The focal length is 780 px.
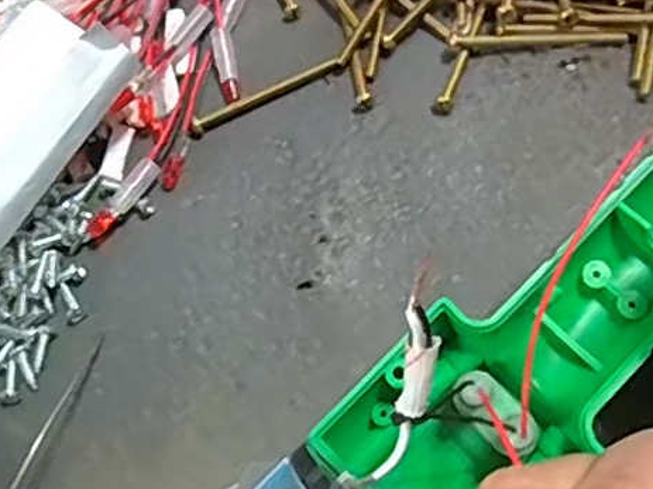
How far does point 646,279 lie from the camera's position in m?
0.207

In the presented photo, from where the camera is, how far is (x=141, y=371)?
0.237m

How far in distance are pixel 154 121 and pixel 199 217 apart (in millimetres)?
38

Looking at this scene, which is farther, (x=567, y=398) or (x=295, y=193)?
(x=295, y=193)

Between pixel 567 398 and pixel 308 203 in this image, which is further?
pixel 308 203

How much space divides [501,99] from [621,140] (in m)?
0.039

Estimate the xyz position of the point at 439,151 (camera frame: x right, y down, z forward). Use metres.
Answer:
(0.036, -0.030, 0.246)

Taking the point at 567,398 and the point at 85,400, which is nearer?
the point at 567,398

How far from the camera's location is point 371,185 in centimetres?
24.7

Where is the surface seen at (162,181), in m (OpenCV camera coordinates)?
(-0.053, -0.021, 0.252)

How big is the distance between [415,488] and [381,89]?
0.124 meters

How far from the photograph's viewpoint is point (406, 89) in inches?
10.00

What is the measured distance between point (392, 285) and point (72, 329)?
0.098 m

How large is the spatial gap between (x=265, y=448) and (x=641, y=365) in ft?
0.336

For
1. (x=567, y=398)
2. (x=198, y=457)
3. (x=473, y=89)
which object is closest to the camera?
(x=567, y=398)

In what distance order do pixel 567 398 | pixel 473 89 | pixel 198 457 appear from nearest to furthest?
pixel 567 398
pixel 198 457
pixel 473 89

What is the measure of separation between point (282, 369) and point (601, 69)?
138 millimetres

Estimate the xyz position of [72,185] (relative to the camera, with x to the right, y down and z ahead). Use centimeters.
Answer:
(-8.2, -1.9, 25.3)

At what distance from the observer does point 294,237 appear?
0.799 ft

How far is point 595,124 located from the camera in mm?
239

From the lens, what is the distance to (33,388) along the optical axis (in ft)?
0.770

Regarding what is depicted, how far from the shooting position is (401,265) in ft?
0.779

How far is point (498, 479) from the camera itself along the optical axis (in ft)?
0.449
